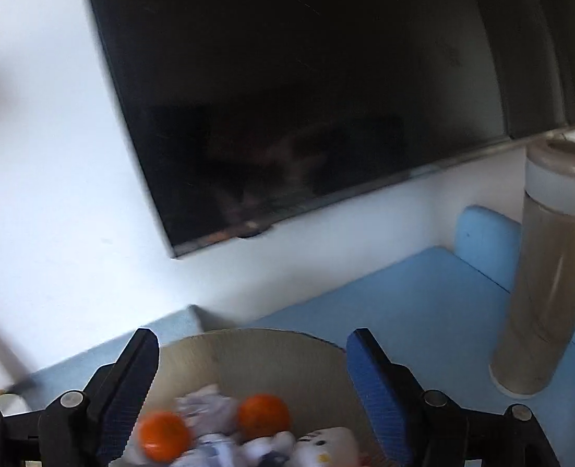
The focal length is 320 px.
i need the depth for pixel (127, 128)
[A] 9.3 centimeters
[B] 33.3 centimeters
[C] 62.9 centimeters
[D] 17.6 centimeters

D

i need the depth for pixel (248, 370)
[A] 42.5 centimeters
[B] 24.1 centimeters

B

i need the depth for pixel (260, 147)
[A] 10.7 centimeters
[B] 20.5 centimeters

B

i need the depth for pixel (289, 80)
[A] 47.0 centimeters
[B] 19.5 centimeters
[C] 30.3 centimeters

B

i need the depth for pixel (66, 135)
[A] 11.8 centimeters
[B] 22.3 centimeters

B

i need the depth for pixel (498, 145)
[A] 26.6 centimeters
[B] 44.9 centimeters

A

